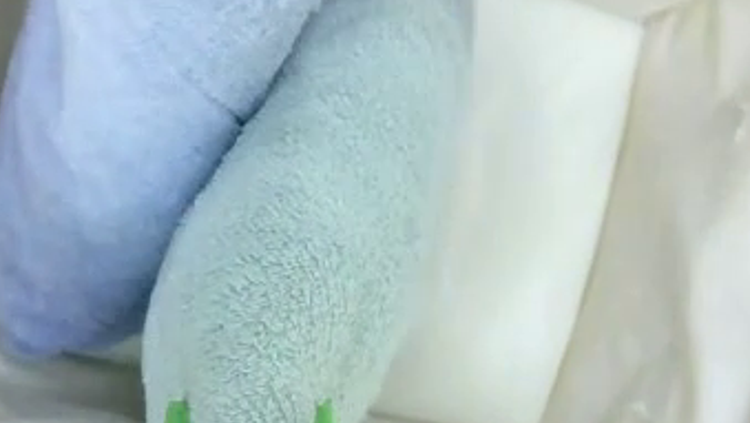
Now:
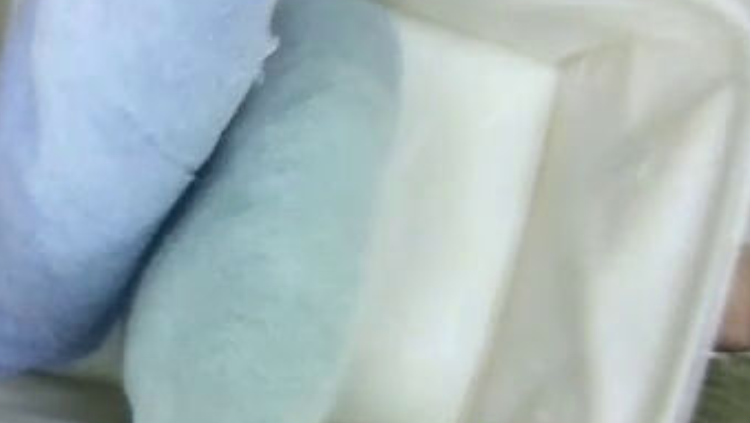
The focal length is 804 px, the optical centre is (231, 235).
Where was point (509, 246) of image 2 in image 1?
[594, 222]
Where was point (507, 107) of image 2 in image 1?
[589, 69]
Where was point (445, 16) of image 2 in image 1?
out of view
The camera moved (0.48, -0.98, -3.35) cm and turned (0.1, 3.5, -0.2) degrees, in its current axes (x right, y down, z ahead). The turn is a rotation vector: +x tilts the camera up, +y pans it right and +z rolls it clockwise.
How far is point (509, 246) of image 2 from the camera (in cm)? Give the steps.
Same point in image 1: (594, 222)
Lens distortion: too large to triangulate
Estimated depth ≈ 36.8 cm
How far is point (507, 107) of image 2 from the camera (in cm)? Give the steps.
Same point in image 1: (589, 69)
Lens distortion: too large to triangulate
Estimated depth ≈ 36.0 cm
